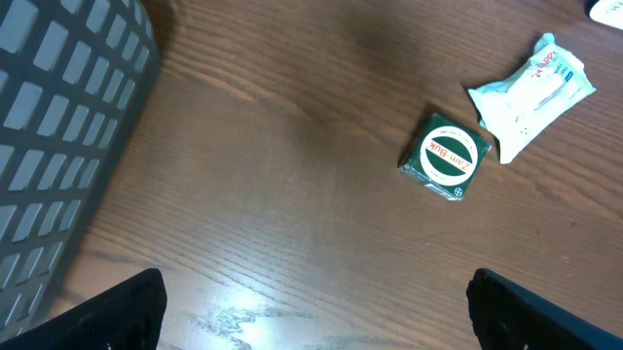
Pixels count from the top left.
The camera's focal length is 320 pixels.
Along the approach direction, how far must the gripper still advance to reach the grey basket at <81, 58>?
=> ~13.7cm
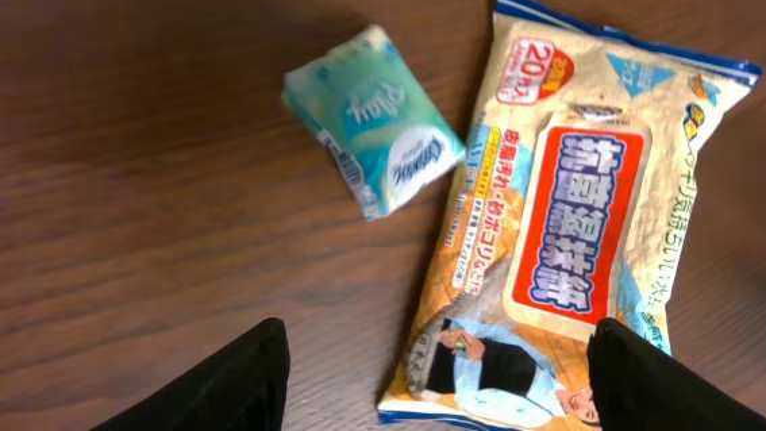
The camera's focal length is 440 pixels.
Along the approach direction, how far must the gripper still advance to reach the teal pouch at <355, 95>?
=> ~11.2cm
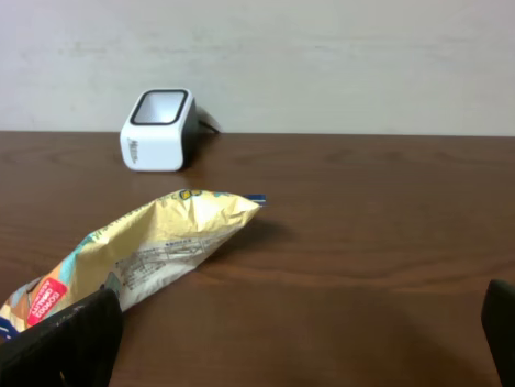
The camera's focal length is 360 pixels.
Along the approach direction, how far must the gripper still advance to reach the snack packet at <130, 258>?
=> ~15.7cm
